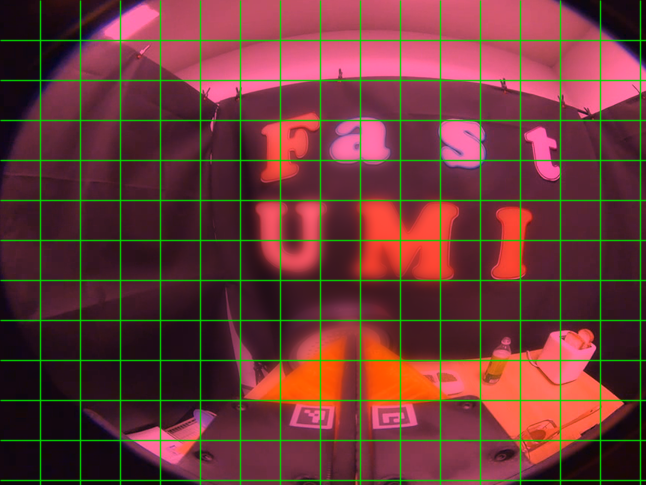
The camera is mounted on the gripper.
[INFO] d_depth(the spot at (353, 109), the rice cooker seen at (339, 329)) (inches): 18
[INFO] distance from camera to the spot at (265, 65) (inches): 38
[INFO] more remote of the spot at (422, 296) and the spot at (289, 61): spot at (289, 61)
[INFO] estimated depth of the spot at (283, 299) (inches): 40
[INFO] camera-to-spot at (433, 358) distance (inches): 31
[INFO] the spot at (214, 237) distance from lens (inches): 42
